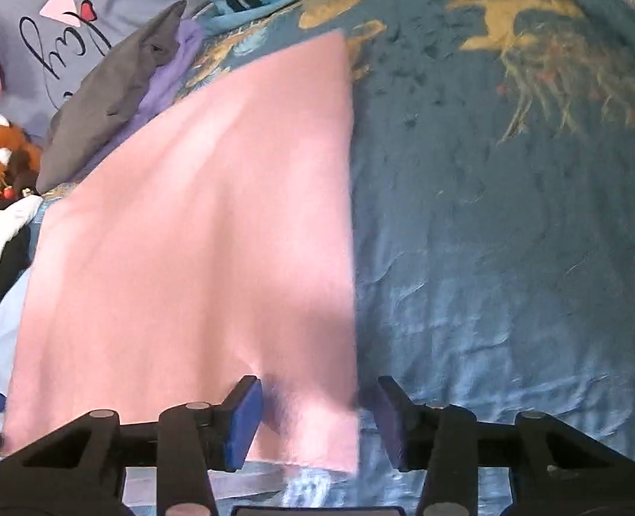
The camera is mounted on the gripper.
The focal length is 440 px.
Query: Find the depth of the spot at [572, 268]. (Unit: millimetres) Reply in plain English.
Result: The depth is 149 millimeters.
Query: The spot at [527, 488] and the spot at [362, 254]: which is further from the camera? Reply in plain English.
Result: The farther one is the spot at [362, 254].
Query: Find the distance between the spot at [279, 167] and the spot at [535, 404]. (Unit: millimetres) Reply in plain English.
Result: Approximately 180 millimeters.
Query: Any idea how far the spot at [572, 268] is from the spot at [362, 254] in millimetres? Reply in plain English.
Result: Close to 96 millimeters.
Query: What's the depth of the spot at [628, 409] in this frame in millimetres? Reply in plain English.
Result: Somewhere near 115 millimeters.
Query: Taking the spot at [535, 404] as the reference, how far behind it is the spot at [279, 167] in depth in millimetres? Reply in plain English.
Result: That's about 111 millimeters.
